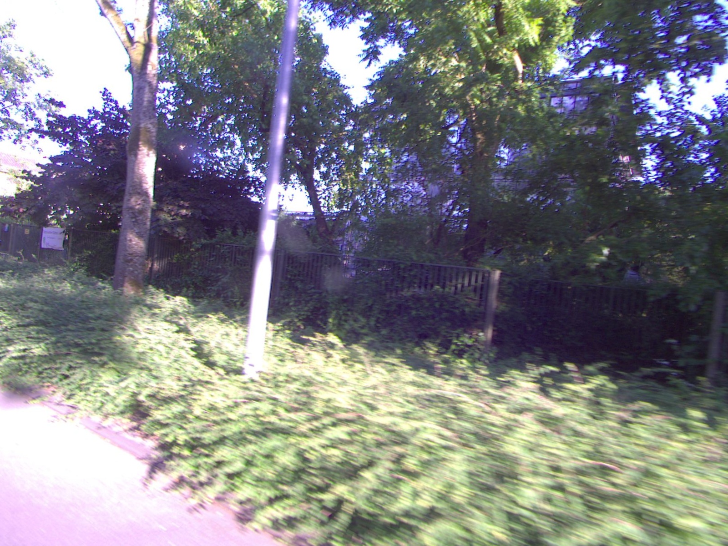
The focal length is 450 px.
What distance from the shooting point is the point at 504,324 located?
25.3 ft

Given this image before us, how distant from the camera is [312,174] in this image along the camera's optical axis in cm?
1463

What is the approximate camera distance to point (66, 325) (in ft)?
17.3

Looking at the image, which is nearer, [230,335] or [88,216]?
[230,335]

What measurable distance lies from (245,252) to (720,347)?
9.48 m

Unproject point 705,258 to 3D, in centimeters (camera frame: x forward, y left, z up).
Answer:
(635, -502, 20)

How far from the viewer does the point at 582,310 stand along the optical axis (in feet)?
28.6

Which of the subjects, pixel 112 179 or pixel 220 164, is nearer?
pixel 112 179

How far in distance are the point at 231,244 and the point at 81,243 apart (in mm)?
7511

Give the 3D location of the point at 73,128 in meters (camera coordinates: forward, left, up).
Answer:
(14.83, 9.15, 4.38)

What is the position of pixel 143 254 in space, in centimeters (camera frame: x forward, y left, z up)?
(683, 325, 26)

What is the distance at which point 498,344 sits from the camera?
7.76 meters

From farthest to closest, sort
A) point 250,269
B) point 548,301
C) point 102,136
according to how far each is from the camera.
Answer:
point 102,136
point 250,269
point 548,301

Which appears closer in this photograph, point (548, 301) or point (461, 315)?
point (461, 315)

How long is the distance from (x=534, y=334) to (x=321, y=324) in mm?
4567

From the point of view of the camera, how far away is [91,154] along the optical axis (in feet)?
44.6

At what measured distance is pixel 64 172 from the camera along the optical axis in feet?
47.6

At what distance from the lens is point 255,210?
14072 millimetres

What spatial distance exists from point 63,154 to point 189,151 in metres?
4.38

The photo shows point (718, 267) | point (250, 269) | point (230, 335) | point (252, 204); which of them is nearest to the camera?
point (230, 335)

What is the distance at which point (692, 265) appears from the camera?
6029 mm

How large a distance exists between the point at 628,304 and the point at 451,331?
12.1 feet

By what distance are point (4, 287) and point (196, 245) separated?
18.5 ft
